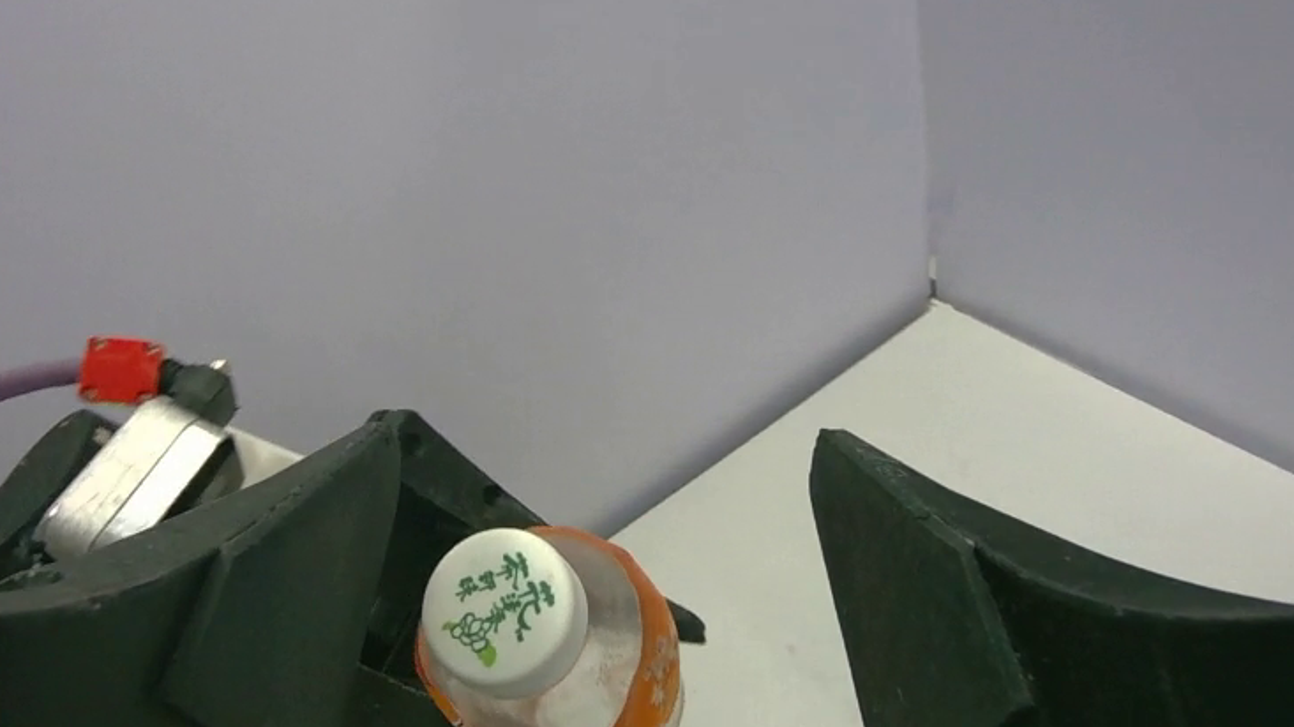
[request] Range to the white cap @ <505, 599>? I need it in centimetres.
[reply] Roughly 14.5 cm from the viewpoint.
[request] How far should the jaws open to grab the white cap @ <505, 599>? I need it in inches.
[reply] It measures about 1.3 in.
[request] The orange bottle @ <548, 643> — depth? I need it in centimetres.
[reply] That's 14.1 cm.
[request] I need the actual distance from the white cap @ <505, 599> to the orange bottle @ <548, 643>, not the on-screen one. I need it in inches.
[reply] That's roughly 0.5 in.
